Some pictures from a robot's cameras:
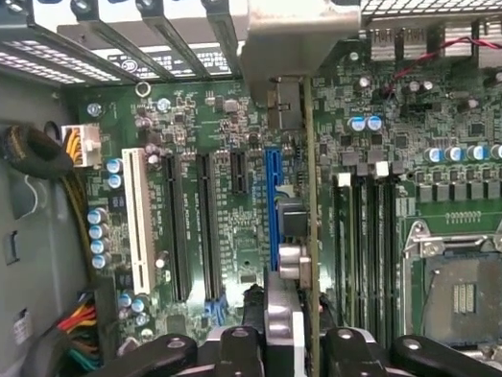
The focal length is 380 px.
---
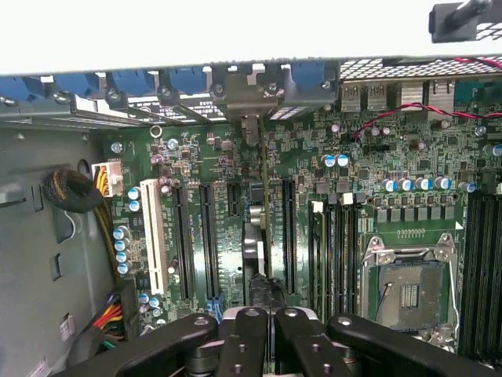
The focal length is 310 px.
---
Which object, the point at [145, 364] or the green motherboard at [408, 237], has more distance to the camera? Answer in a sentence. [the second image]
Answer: From the camera's viewpoint, the farther of the point at [145, 364] and the green motherboard at [408, 237] is the green motherboard at [408, 237].
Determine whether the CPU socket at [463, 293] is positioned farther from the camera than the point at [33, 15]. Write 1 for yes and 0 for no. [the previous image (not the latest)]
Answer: 1
